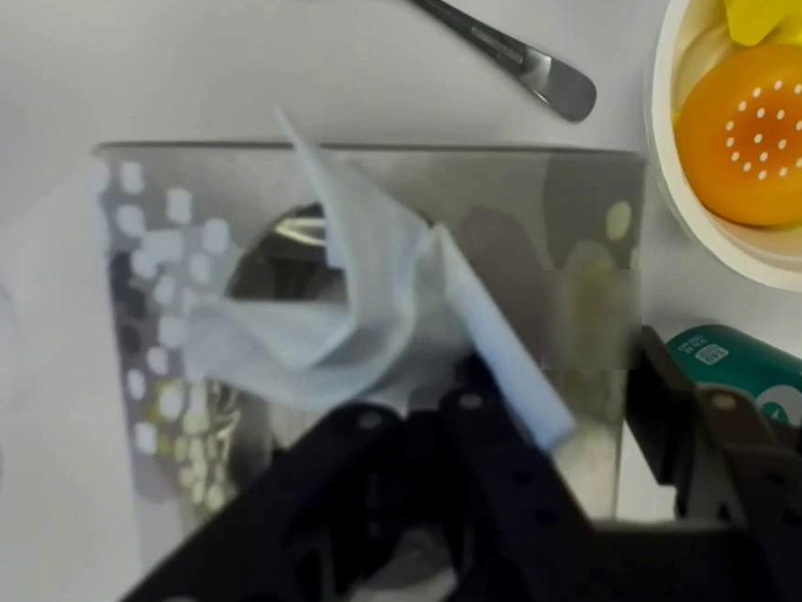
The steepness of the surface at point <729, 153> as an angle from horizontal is 32°.
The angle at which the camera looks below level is 74°.
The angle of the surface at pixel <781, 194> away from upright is 62°.
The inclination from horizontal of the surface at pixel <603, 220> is 5°.
